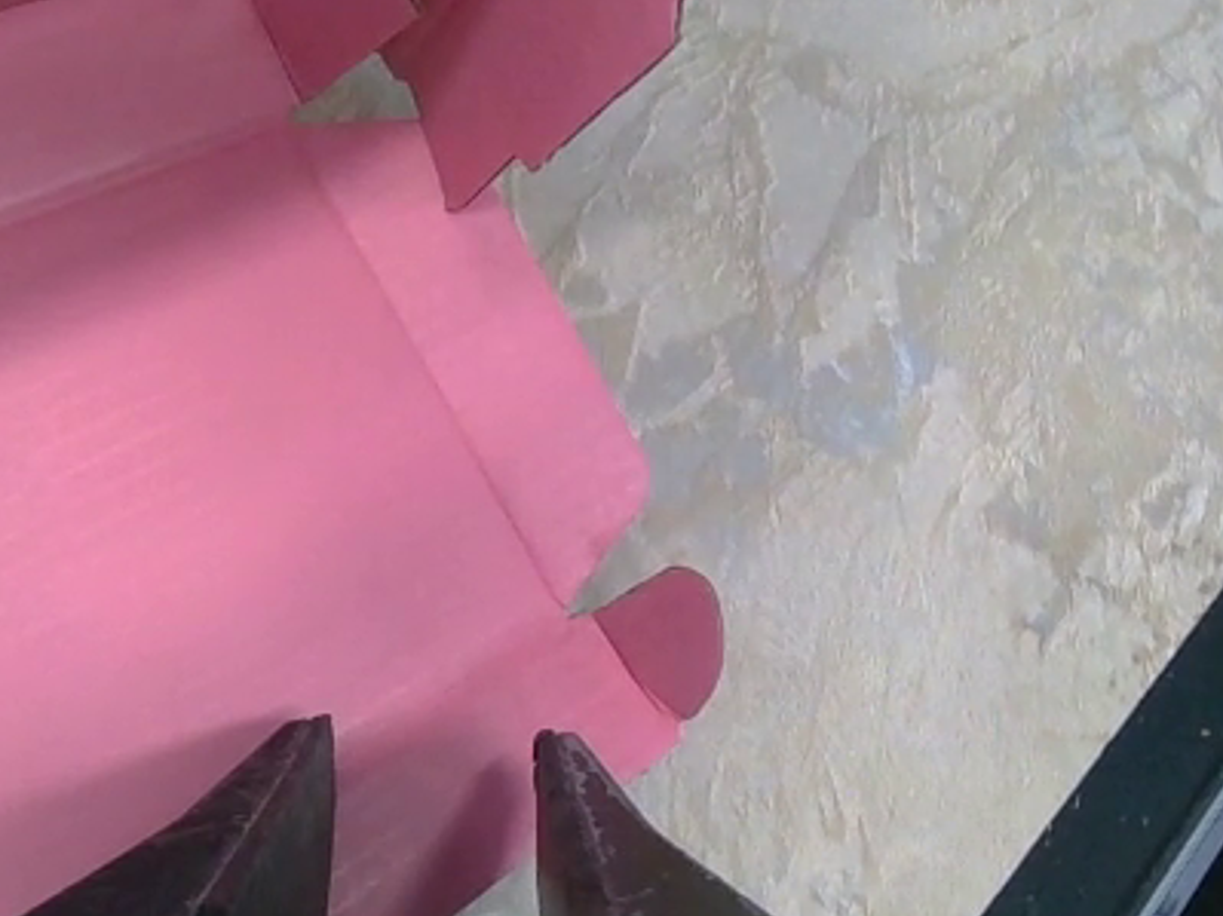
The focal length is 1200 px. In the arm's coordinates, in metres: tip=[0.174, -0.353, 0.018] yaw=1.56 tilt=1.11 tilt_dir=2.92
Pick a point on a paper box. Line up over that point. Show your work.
Paper box: pixel (10, 421)
Where the gripper would land: (413, 761)
Error right in the image ≈ -0.051 m
Error up in the image ≈ 0.037 m
Image right, in the arm's axes = (cos(yaw), sin(yaw)) = (cos(1.56), sin(1.56)) = (0.011, 1.000)
Image up, in the arm's axes = (-sin(yaw), cos(yaw)) = (-1.000, 0.011)
Move = error right × image right + error up × image up = -0.051 × (0.011, 1.000) + 0.037 × (-1.000, 0.011) = (-0.038, -0.051) m
Goal = tip + move = (0.174, -0.353) + (-0.038, -0.051) = (0.136, -0.404) m
Length of the move = √((-0.038)² + (-0.051)²) = 0.064 m
Lined up to begin with (within 0.02 m)? 0.064 ≥ 0.02, so no
